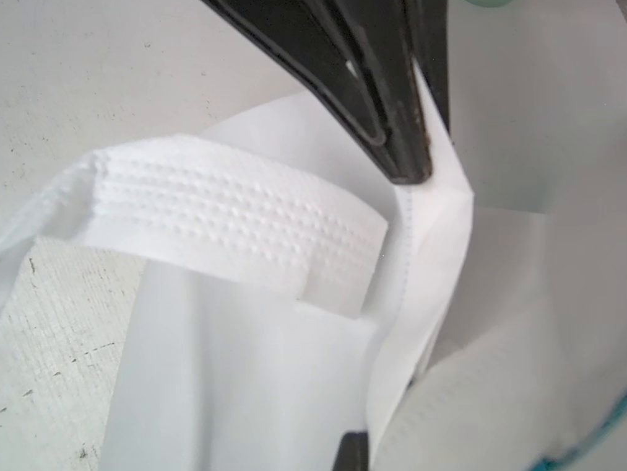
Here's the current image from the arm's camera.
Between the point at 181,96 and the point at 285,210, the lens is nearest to the point at 285,210.
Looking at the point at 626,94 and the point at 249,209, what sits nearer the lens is the point at 249,209.
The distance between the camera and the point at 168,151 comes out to three inches.
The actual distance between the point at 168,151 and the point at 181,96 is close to eleven inches.
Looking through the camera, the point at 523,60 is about fifteen inches away.
